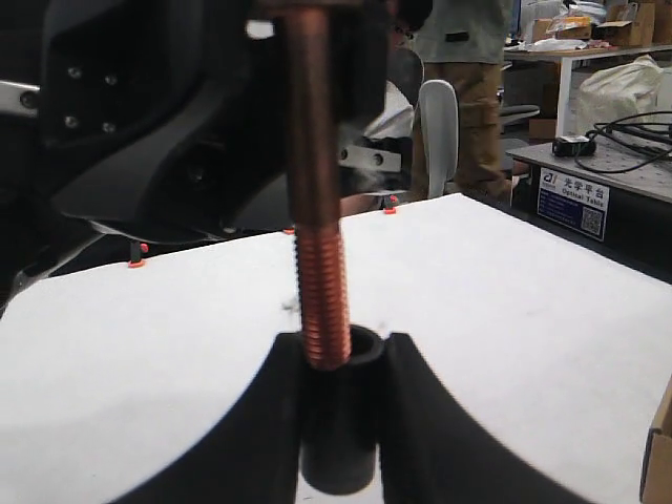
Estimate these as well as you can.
Need depth of the black sleeve seen at x=338, y=442 from the camera. Report lengths in millimetres. Tell me briefly.
Around 101 mm.
Which one is closer to the lens, the bolt seen at x=316, y=210 or the spot at pixel x=383, y=237, in this image? Tell me briefly.
Closer: the bolt seen at x=316, y=210
What distance separates the black sleeve seen at x=338, y=442 from the bolt seen at x=316, y=210, in millimetres? Tell me briefly.
Just about 46 mm.
Which is closest to the camera between the spot at pixel x=627, y=457 and the spot at pixel x=55, y=428? Answer in a sentence.
It looks like the spot at pixel x=627, y=457 is nearer.
Please report the distance between the lens and the spot at pixel x=634, y=398. Report lengths in millimetres. Answer in a sentence.
The depth is 354 mm.
Can you tell if the spot at pixel x=9, y=432 is more than 700 mm away from the camera? Write 1 for yes and 0 for no.
0
